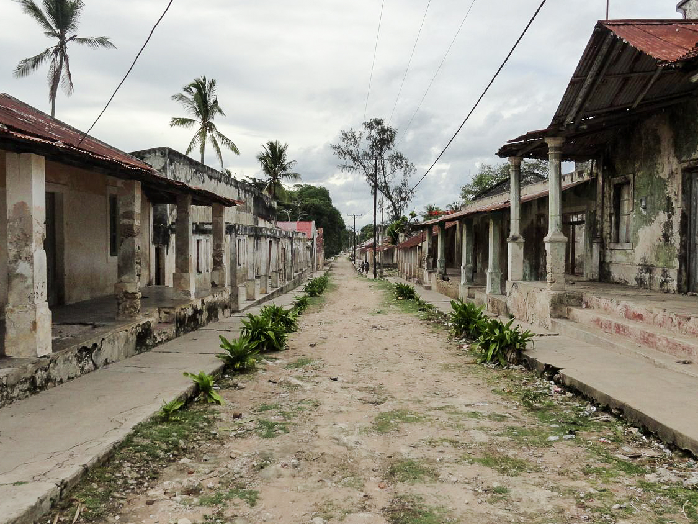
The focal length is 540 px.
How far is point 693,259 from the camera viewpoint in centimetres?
910

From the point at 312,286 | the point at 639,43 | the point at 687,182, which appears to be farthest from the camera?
the point at 312,286

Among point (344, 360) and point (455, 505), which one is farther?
point (344, 360)

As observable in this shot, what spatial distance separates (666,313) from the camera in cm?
719

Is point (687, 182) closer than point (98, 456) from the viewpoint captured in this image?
No

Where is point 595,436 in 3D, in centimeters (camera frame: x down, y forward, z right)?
(151, 471, 214)

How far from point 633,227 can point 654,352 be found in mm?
4767

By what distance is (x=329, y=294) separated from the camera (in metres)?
22.0

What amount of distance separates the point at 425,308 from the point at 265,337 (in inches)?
283

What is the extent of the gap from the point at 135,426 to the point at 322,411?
185 centimetres

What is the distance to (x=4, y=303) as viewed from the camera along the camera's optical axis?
25.8 ft

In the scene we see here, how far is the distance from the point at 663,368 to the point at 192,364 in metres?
5.79

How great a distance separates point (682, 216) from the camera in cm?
927

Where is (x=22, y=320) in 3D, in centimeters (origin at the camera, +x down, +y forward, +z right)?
(60, 542, -334)

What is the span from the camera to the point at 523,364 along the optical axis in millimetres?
7687

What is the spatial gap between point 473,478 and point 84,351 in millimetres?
4719

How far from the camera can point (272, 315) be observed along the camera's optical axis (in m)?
10.7

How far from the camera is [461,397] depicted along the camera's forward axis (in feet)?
20.2

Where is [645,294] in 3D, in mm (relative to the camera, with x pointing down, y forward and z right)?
(558, 9298, 5061)

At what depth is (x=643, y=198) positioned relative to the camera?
34.1 ft

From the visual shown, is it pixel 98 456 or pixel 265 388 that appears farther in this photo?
pixel 265 388

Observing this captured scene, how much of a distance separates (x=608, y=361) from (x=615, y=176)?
6034 millimetres

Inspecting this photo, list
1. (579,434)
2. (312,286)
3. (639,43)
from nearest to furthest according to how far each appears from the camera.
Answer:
(579,434) → (639,43) → (312,286)
